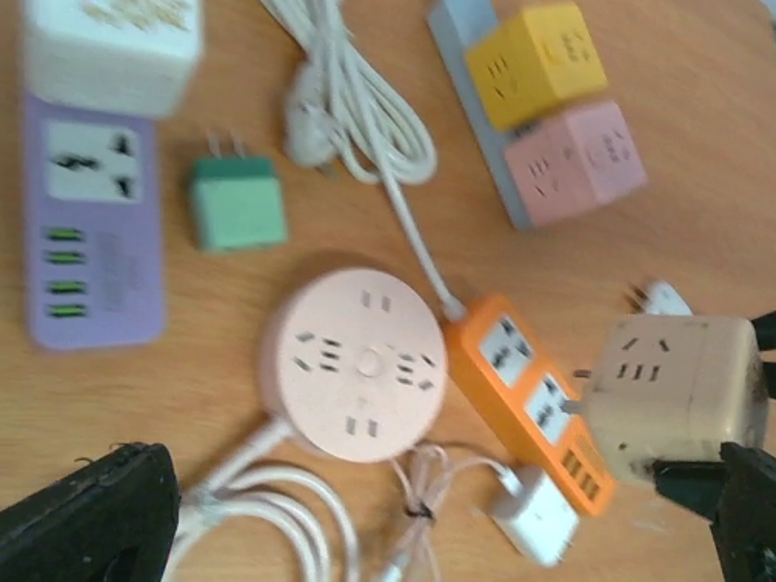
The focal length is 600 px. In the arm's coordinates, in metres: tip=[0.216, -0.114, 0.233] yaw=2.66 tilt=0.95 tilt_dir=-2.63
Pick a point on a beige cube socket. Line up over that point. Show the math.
Beige cube socket: pixel (678, 390)
Going straight down, the gripper lands at: (139, 458)
Gap right in the image ≈ 0.143 m
Gap up in the image ≈ 0.027 m
Image right, in the arm's axes = (cos(yaw), sin(yaw)) = (cos(2.66), sin(2.66)) = (-0.886, 0.463)
Image up, in the arm's axes = (-sin(yaw), cos(yaw)) = (-0.463, -0.886)
Move = gap right × image right + gap up × image up = 0.143 × (-0.886, 0.463) + 0.027 × (-0.463, -0.886) = (-0.139, 0.042) m
New position = tip + move = (0.216, -0.114) + (-0.139, 0.042) = (0.077, -0.072) m
Distance to move = √((-0.139)² + 0.042²) = 0.145 m
Lined up before the move (within 0.02 m)? 0.145 ≥ 0.02, so no
